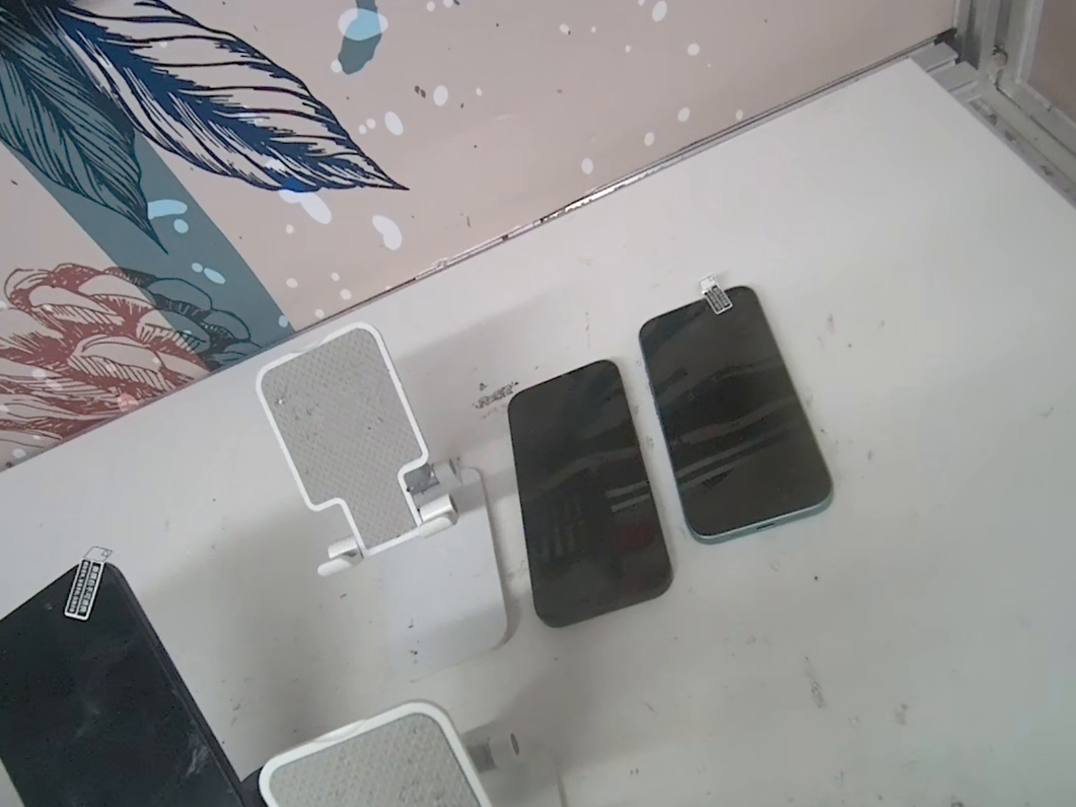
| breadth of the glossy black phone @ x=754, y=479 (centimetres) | 7.0 |
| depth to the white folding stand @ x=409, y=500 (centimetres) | 32.4 |
